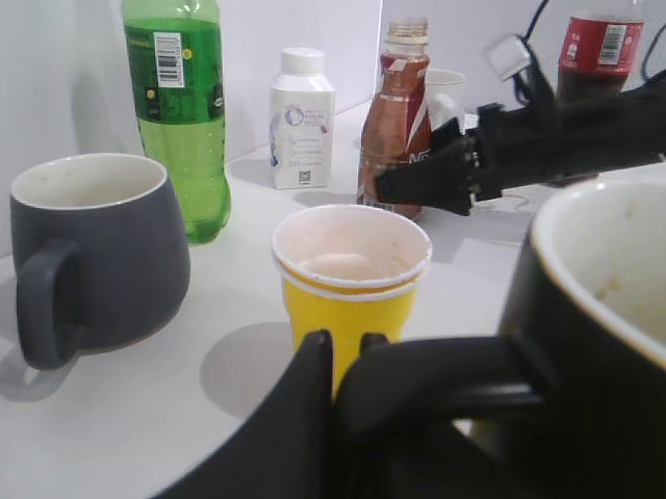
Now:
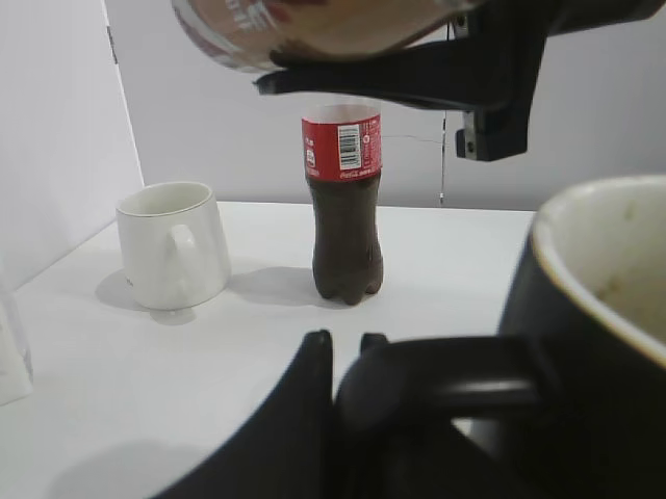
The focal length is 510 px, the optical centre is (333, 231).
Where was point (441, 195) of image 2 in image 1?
hidden
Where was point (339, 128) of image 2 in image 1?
[609, 26]
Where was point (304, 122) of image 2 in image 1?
[574, 19]
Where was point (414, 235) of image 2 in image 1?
hidden
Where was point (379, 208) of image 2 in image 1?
hidden
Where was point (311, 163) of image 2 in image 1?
[571, 56]
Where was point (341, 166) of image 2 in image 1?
[600, 61]
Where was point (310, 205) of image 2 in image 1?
hidden
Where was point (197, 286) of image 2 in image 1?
hidden
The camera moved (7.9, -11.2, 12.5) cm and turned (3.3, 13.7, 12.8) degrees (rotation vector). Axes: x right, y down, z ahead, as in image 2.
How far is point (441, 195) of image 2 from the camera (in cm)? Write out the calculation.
In image 1: hidden, so can't triangulate
Estimated depth ~ 64.9 cm
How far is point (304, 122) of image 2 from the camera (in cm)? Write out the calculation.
In image 1: (574, 19)
Lens distortion: small
Corrected for the turn = (574, 19) rotated by (-3.3, -13.7, -12.8) degrees = (391, 35)
Shift in x = 391 - 304 = 87 px
Pixels from centre = 391 - 333 = 58 px
Depth = (focal length * move right - pixels from centre * move ahead) / shift = (510 * 7.9 - 58 * 12.5) / 87 = (4029 - 725) / 87 = 3304 / 87 = 38.0 cm
